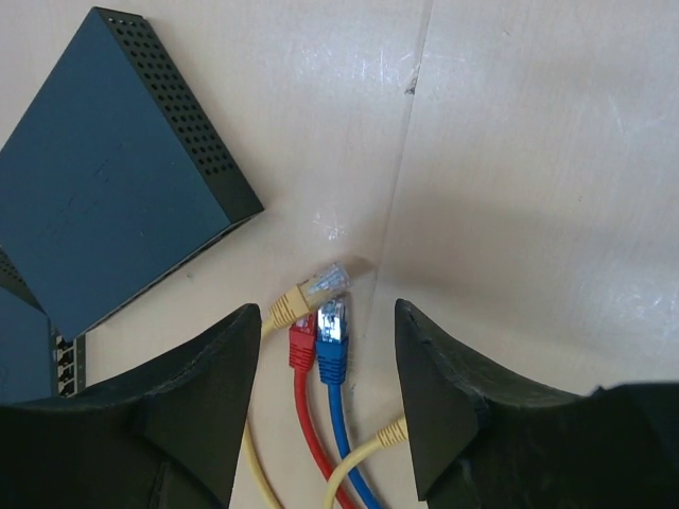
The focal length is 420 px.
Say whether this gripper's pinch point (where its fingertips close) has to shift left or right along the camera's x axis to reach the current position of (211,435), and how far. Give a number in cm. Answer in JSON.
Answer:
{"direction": "left", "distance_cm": 2.4}

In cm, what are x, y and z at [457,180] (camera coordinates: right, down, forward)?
(4.1, -2.7, 14.9)

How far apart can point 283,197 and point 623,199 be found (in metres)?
0.12

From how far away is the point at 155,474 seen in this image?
0.217ft

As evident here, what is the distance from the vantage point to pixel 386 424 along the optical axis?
0.20 m

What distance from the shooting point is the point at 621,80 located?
12.1 cm

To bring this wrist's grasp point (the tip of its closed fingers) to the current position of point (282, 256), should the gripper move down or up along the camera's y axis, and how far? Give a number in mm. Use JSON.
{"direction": "up", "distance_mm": 20}

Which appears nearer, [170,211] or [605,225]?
[605,225]

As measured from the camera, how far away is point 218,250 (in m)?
0.21

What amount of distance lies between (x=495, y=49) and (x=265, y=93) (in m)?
0.09

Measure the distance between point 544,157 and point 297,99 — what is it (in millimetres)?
93

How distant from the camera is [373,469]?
215 millimetres

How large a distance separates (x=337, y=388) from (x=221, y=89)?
0.14 metres

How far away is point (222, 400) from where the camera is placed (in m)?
0.10

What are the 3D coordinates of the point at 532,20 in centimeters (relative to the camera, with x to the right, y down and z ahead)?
(5.7, -7.1, 12.4)

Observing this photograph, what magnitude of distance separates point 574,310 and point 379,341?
0.08 meters

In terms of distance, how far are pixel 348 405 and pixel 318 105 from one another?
141mm

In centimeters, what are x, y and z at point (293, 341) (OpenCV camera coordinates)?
(-2.3, 4.0, 19.7)

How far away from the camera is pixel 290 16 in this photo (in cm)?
15.3

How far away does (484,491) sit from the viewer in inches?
2.47

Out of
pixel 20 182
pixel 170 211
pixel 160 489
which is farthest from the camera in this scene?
pixel 20 182

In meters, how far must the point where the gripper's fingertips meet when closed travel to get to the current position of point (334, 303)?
0.03

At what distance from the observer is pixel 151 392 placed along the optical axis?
7.2cm

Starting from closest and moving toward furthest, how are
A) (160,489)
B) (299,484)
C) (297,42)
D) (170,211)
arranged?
(160,489), (297,42), (170,211), (299,484)

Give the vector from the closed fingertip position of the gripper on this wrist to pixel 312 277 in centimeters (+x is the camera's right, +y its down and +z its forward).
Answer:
(-0.7, -1.1, 3.2)

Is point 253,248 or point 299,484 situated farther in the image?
point 299,484

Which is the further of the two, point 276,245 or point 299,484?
point 299,484
